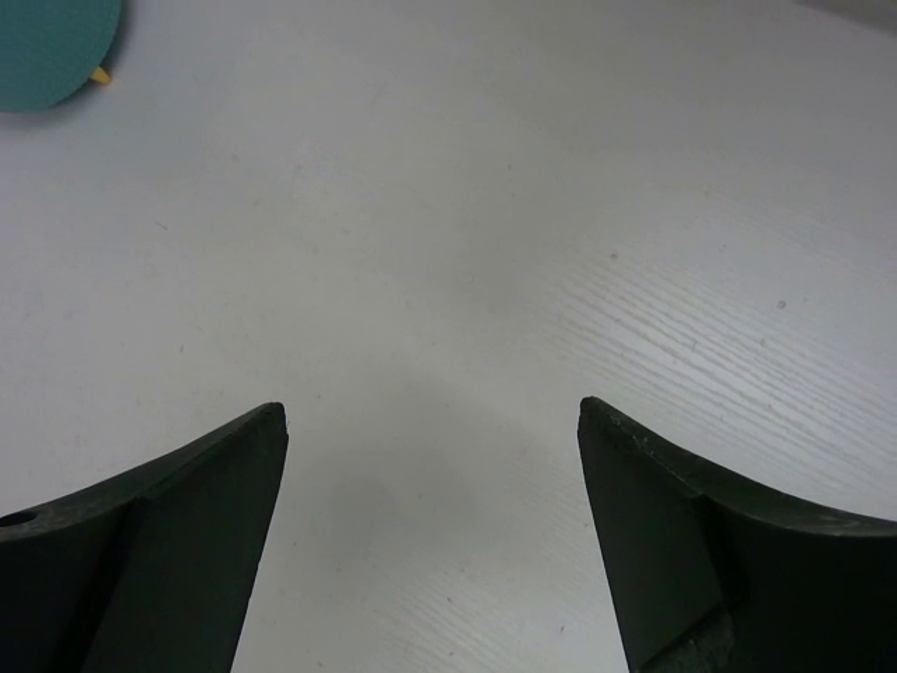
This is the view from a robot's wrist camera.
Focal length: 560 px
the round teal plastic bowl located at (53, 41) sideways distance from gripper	23 centimetres to the left.
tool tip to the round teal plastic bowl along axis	27 centimetres.
